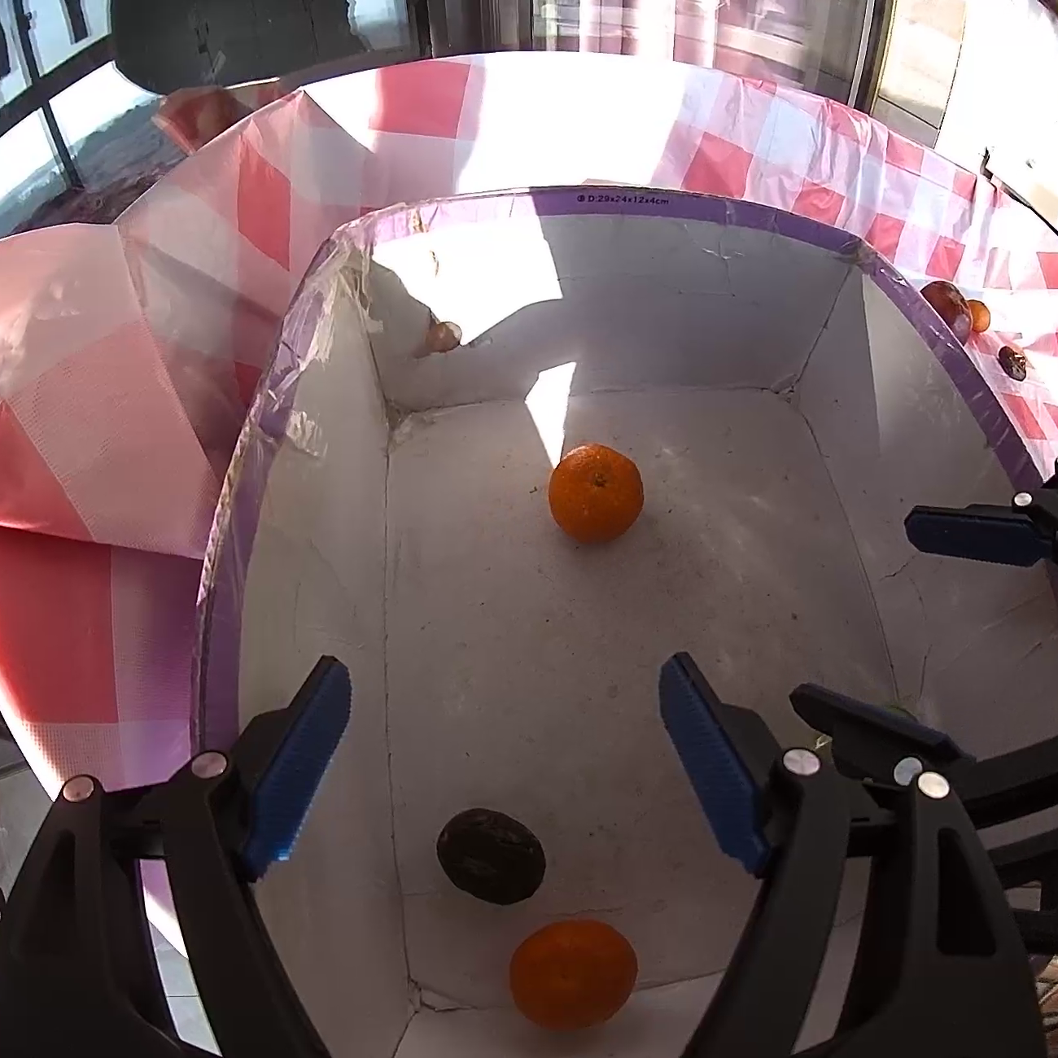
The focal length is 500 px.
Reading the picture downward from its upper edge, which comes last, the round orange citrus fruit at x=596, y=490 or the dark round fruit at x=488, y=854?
the dark round fruit
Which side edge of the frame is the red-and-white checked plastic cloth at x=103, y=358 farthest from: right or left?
right
